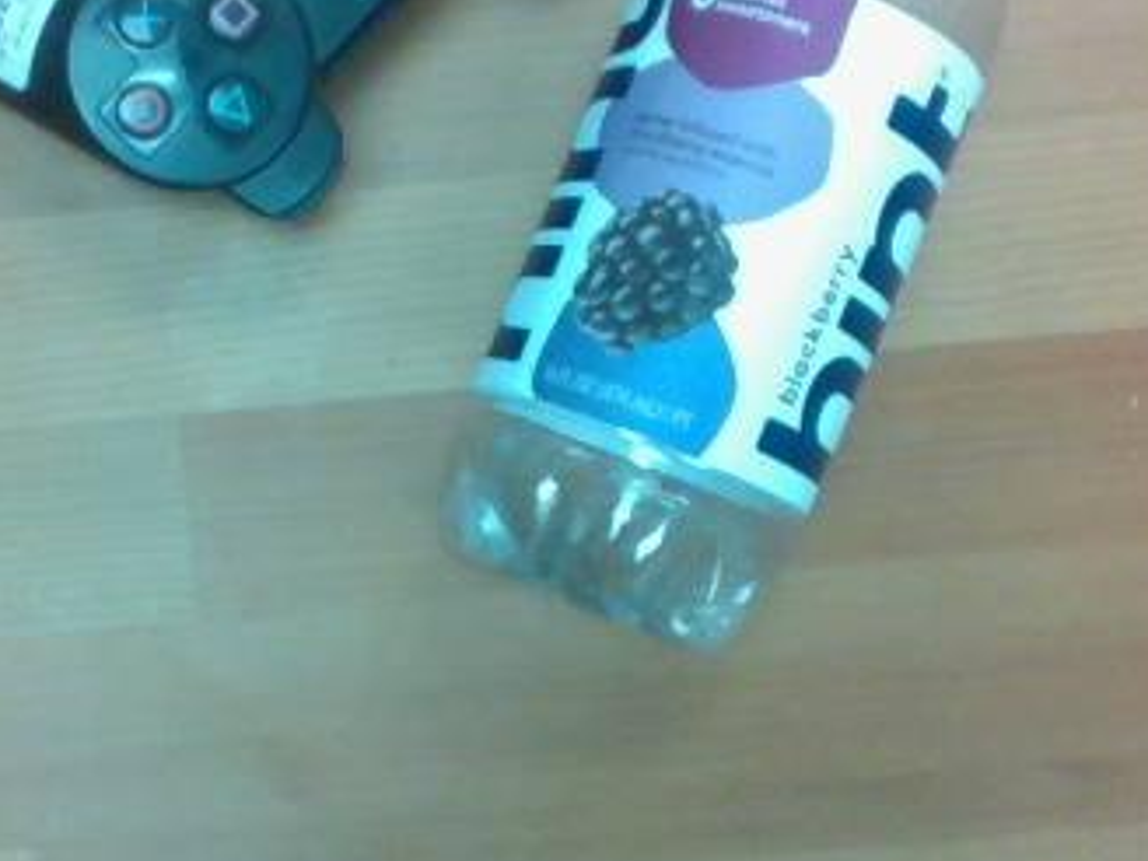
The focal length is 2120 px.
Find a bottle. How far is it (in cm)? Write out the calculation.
Pixel: (789, 85)
Edge pixels: (609, 62), (937, 195)
Apparent size = √((937 - 609)² + (195 - 62)²) = 354 px
Real size ≈ 6.2 cm
Distance from the camera = focal length × real size / apparent size = 2120 × 6.2 / 354 = 37.1 cm
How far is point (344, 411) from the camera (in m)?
0.422
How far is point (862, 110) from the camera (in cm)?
36.3
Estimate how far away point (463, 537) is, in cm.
38.5
